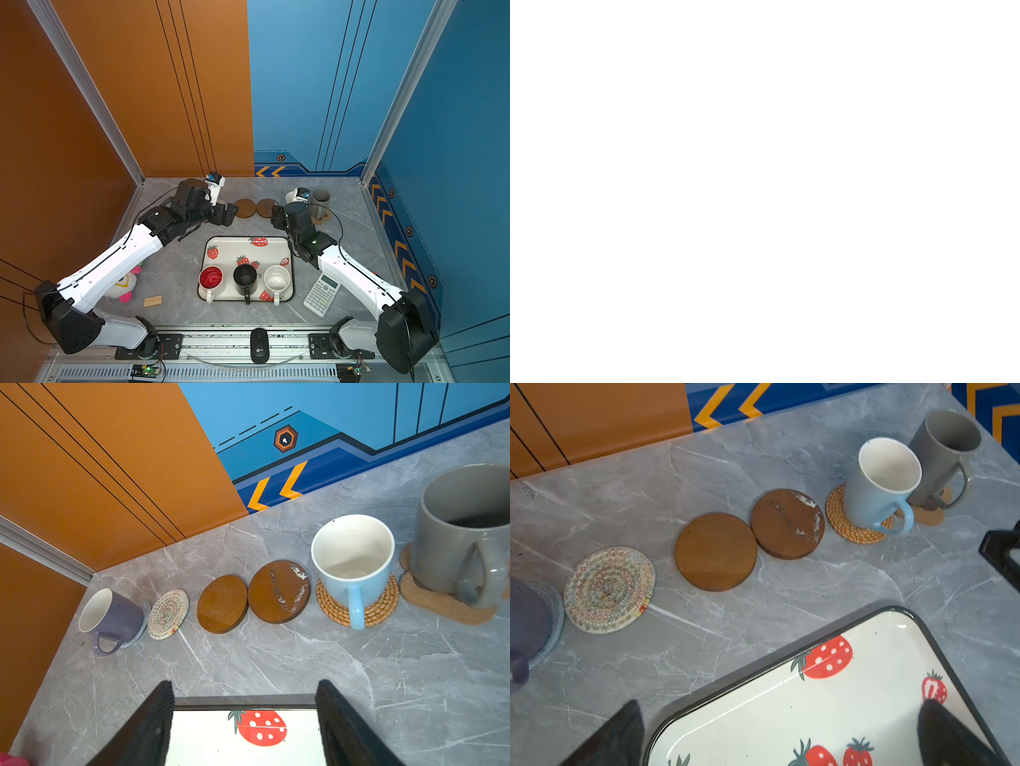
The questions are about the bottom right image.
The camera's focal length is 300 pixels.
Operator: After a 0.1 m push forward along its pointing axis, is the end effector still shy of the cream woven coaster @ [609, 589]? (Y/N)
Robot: Y
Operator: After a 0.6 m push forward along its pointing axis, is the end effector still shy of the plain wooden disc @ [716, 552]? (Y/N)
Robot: N
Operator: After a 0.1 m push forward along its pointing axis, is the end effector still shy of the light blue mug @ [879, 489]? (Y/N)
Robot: Y
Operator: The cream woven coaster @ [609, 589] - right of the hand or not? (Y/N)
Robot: N
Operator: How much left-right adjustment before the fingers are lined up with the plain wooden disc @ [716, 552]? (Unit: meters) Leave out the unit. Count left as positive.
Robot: 0.086
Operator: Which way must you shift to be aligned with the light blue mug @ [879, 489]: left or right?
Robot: right
